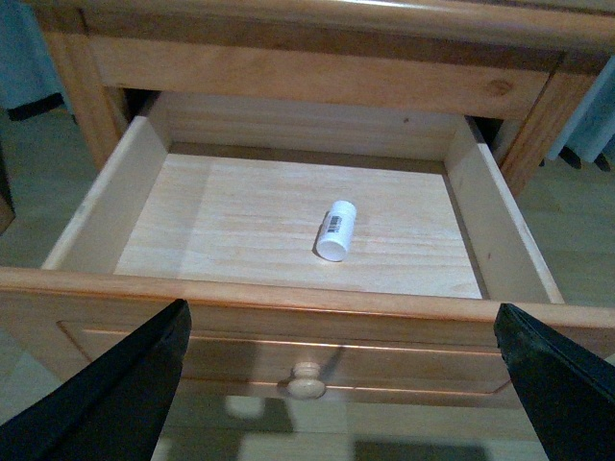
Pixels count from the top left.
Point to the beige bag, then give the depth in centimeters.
Not in frame
